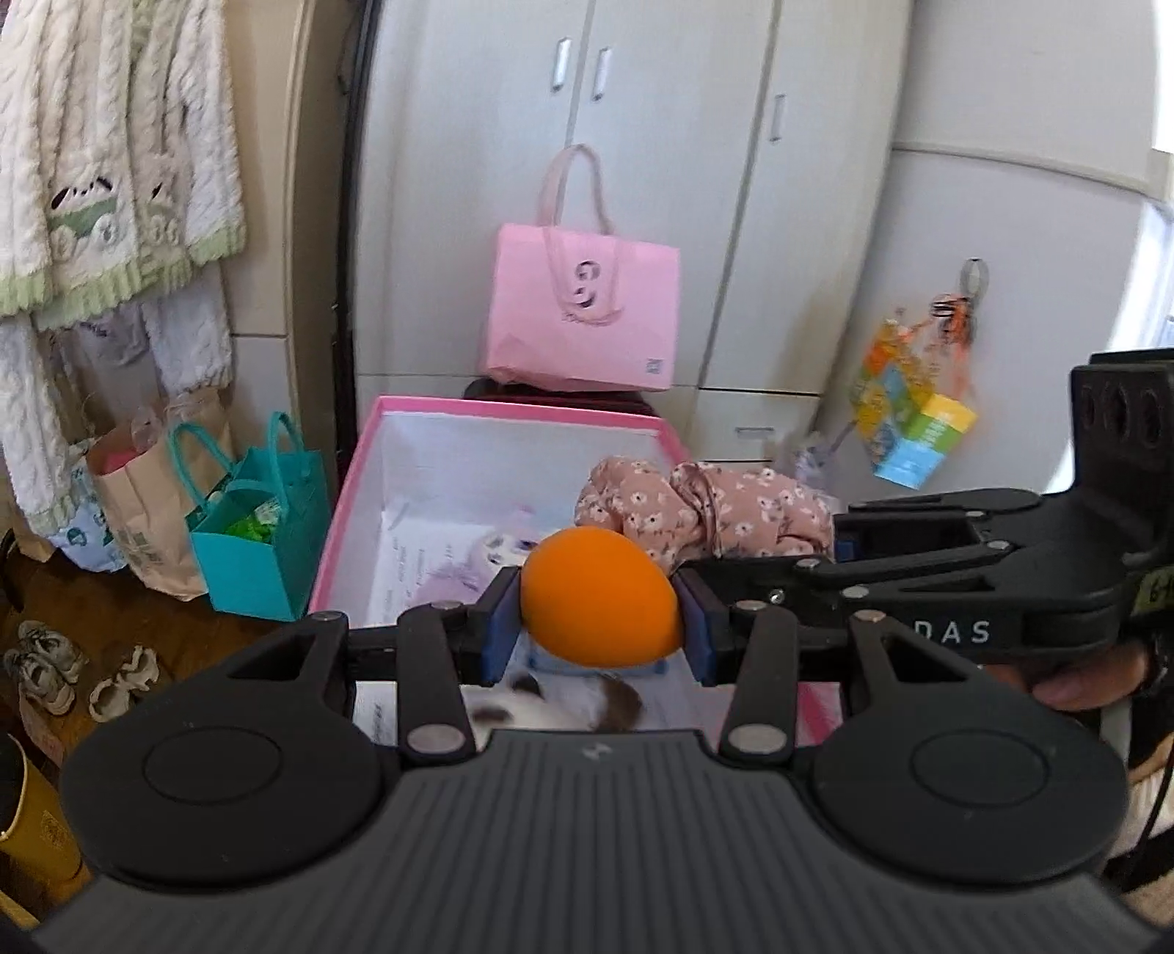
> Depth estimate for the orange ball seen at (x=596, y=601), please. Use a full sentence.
Seen from the camera, the orange ball seen at (x=596, y=601) lies at a depth of 13 cm.
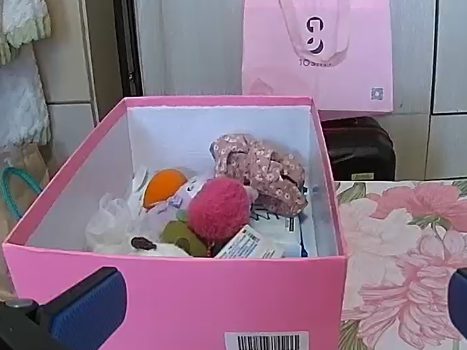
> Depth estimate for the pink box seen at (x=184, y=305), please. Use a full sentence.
Seen from the camera, the pink box seen at (x=184, y=305) lies at a depth of 28 cm.
